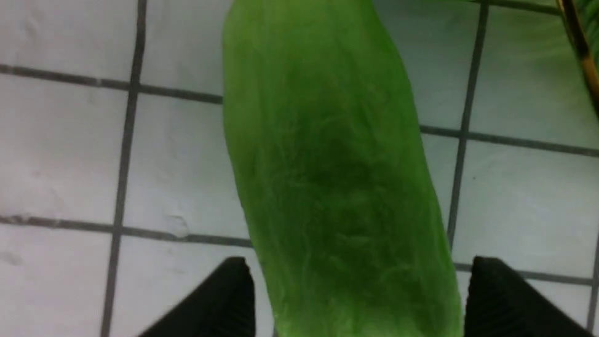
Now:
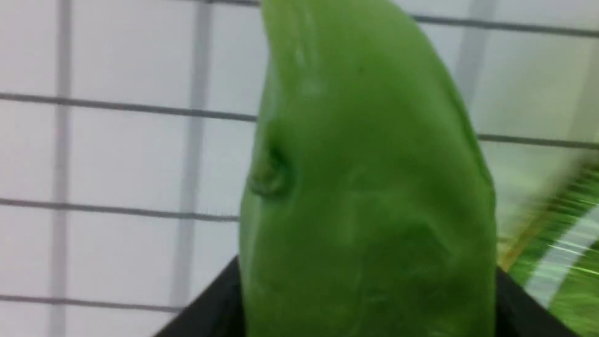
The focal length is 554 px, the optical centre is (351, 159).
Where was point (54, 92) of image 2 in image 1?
out of view
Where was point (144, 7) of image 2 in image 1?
out of view
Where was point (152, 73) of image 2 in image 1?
out of view
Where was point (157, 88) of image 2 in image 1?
out of view
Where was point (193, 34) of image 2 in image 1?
out of view
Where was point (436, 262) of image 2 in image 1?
moved
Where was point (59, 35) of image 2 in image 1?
out of view
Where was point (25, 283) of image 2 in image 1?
out of view
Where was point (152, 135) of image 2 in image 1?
out of view
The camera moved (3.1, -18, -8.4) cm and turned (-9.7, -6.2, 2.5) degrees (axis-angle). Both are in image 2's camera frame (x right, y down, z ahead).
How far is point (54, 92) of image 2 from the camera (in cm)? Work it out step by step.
In image 1: out of view, so can't triangulate
Estimated depth ≈ 19.9 cm
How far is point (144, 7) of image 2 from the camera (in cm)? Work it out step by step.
In image 1: out of view, so can't triangulate
Estimated depth ≈ 19.2 cm
